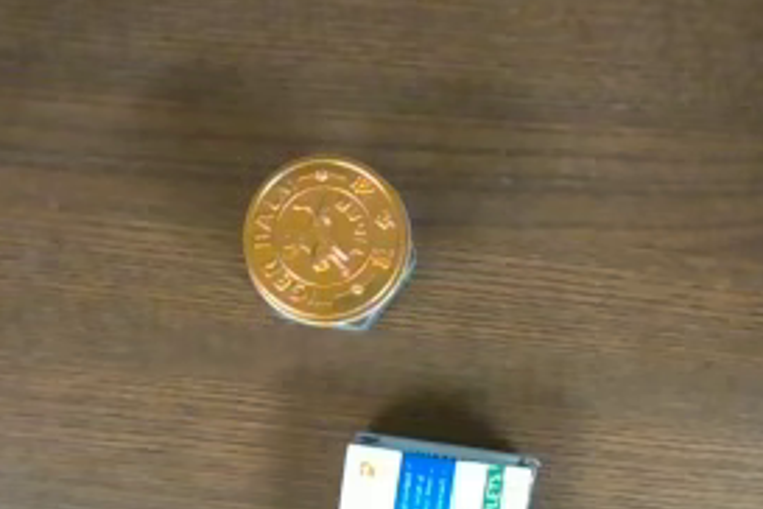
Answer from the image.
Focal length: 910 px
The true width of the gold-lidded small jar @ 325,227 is 4.0 cm.
